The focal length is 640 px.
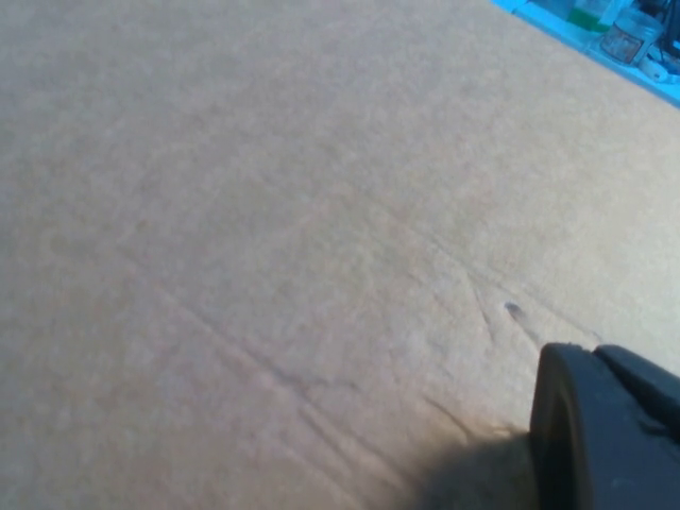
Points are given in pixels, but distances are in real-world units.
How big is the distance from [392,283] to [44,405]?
6.8 cm

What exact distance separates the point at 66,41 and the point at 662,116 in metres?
0.176

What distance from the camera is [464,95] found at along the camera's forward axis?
0.189 metres

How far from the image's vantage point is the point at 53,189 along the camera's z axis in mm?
129

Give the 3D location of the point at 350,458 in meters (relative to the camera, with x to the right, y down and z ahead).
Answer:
(0.001, 0.033, 0.107)

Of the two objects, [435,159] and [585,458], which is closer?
[585,458]

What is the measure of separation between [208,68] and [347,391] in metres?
0.096

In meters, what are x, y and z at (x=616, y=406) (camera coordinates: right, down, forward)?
(0.039, 0.021, 0.093)

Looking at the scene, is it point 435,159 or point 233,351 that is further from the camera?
point 435,159

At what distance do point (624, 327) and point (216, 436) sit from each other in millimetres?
90

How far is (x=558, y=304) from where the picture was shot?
0.461ft

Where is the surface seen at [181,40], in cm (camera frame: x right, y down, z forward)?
(-4.3, -5.8, 17.2)

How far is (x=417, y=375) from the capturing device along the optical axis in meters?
0.120

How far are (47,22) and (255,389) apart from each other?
0.376ft

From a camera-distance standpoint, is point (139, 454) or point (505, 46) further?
point (505, 46)

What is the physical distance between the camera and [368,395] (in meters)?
0.115

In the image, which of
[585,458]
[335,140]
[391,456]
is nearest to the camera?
[585,458]

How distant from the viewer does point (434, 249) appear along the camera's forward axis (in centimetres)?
14.3

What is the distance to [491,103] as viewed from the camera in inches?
7.45

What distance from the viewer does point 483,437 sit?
11.5 centimetres

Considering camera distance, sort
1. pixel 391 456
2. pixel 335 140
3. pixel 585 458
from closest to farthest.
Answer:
pixel 585 458 < pixel 391 456 < pixel 335 140

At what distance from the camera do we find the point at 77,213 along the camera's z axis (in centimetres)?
12.7

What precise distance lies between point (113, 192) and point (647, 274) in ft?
0.399
